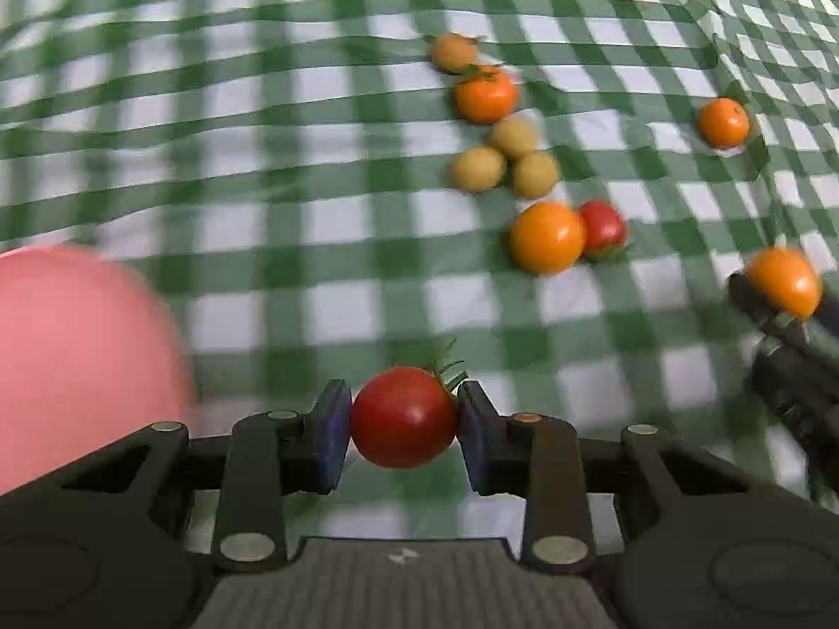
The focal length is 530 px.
If someone denied that the orange fruit located at (549, 233) is farther from the camera than the red tomato located at (403, 420), would they be wrong or right?
wrong
If both were identical tools, which would look larger to this wrist camera, the orange fruit located at (549, 233) or the red tomato located at (403, 420)?
the red tomato
If a printed copy of the photo were rotated by 180 degrees twice, where would the pink plate located at (46, 353) be, left or right?
left
If the orange fruit located at (549, 233) is struck on the side facing toward the red tomato located at (403, 420), which way does it get knocked from the camera's view, right or left?
right
Splitting the picture with one vertical line so the red tomato located at (403, 420) and the orange fruit located at (549, 233) land on different sides, which side gets the red tomato located at (403, 420): right or left?
left
